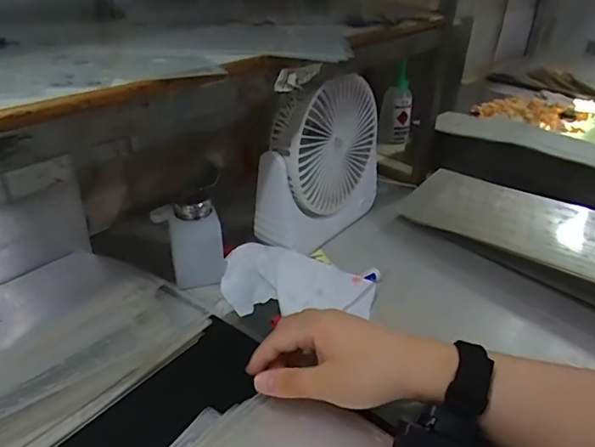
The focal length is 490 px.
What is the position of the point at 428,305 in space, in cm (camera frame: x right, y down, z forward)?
(15.2, 9.5, 56.8)

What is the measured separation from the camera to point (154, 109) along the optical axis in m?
0.34

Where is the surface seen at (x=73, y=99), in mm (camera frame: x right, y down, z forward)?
(-134, -74, 291)

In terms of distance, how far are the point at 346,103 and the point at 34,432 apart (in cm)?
42.9

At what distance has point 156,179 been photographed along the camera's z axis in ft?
2.44

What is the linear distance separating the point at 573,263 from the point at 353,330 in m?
0.28

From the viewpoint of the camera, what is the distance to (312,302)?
50.1 centimetres

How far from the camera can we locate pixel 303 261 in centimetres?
54.3

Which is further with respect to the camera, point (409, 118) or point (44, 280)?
point (409, 118)

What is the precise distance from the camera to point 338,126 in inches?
22.37

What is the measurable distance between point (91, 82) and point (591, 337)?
50.8 centimetres

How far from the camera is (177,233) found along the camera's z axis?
511mm

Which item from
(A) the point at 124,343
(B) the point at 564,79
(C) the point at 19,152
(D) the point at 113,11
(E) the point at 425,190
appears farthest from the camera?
(B) the point at 564,79

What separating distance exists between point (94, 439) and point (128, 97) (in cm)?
41.4

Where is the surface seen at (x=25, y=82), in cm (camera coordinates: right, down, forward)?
(-17.4, -8.9, 31.1)

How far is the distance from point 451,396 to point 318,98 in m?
0.33

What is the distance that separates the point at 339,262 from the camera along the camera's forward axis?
60.4 centimetres

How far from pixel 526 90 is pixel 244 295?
149.7cm

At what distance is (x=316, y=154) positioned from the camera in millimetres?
549

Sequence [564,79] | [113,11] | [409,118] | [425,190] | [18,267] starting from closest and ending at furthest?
[18,267] → [113,11] → [425,190] → [409,118] → [564,79]

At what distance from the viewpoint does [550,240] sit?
548mm

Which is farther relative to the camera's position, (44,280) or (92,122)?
(44,280)
